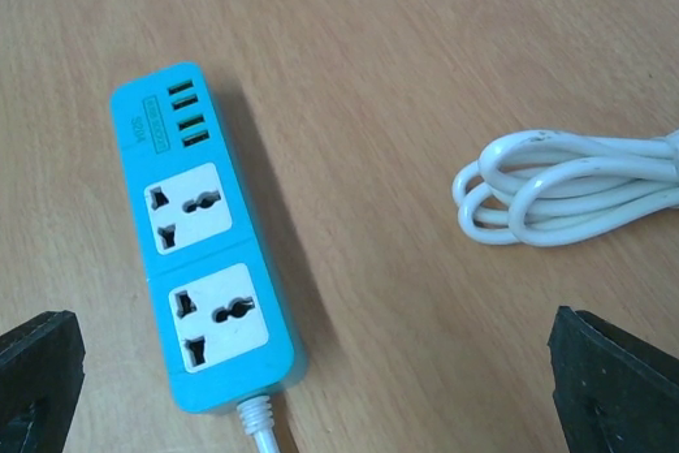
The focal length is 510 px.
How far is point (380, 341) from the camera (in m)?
0.216
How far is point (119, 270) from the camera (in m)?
0.245
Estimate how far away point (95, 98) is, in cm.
29.4
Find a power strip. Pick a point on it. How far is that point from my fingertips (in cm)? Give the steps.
Where the fingertips would meet: at (314, 339), depth ≈ 9.5 cm
Power strip: at (232, 349), depth ≈ 19.3 cm
Forward = object depth - fingertip depth = 19.3 - 9.5 = 9.8 cm
Right of the fingertips ≈ -3.1 cm
Down from the fingertips ≈ 3.9 cm
Distance = √(forward² + right² + down²) = √(9.8² + (-3.1)² + 3.9²) = 11.0 cm
